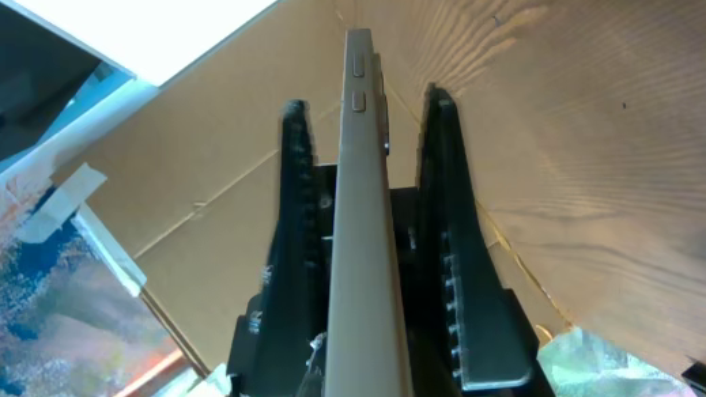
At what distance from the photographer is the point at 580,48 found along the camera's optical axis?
0.980 ft

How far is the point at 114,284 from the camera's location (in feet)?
2.544

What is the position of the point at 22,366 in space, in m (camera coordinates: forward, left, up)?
(0.767, 0.574, -0.292)

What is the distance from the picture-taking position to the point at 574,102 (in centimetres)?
34.2

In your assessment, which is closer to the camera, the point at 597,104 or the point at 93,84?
the point at 597,104

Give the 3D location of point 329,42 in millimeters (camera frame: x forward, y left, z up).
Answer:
(786, 41, 277)

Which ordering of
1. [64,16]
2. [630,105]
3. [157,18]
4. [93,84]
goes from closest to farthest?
[630,105] → [64,16] → [157,18] → [93,84]

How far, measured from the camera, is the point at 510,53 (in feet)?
1.246

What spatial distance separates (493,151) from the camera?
573 mm

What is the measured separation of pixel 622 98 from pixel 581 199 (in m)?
0.166

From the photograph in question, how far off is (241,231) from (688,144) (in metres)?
0.660

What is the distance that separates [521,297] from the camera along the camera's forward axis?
2.629 feet

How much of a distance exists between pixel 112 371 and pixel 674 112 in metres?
0.879

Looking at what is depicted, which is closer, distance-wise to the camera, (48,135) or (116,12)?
(116,12)

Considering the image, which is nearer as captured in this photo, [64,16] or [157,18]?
[64,16]

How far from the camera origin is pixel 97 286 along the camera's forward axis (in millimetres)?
774

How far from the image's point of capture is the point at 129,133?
77.8 centimetres

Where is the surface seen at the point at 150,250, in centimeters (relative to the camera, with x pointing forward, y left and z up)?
(77.7, 35.5, -9.2)

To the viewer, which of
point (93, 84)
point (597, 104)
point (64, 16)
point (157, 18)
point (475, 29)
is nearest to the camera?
point (597, 104)

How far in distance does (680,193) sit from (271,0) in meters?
0.703

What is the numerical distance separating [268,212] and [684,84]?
0.642m

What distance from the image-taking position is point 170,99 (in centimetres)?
78.0

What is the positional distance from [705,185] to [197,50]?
750mm
